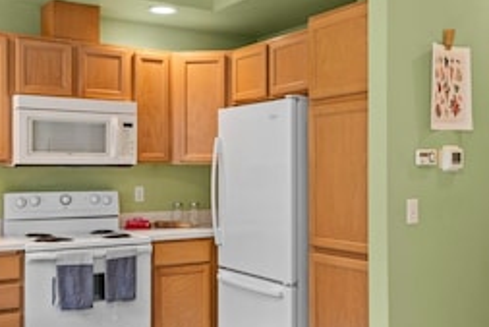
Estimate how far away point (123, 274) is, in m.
3.86
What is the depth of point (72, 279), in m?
3.70
